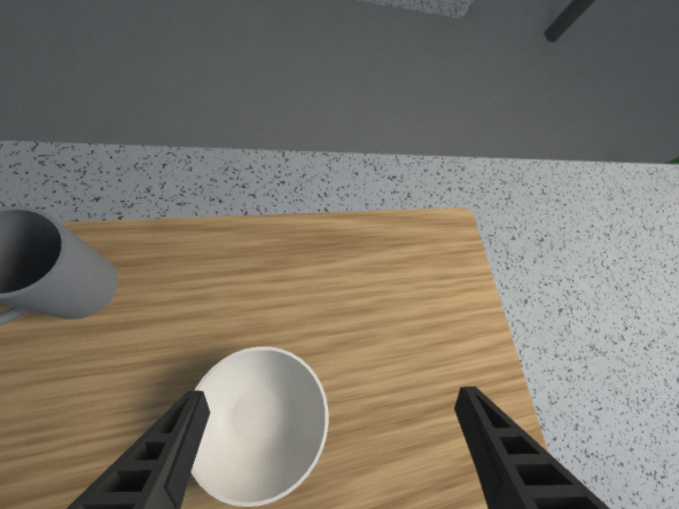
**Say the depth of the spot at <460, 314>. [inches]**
17.2

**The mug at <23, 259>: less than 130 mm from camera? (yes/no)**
No

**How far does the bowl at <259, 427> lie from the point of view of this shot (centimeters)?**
32.6

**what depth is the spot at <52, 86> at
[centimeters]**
110.1

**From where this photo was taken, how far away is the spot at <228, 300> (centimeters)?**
36.0

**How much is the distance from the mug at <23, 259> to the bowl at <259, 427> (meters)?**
0.267

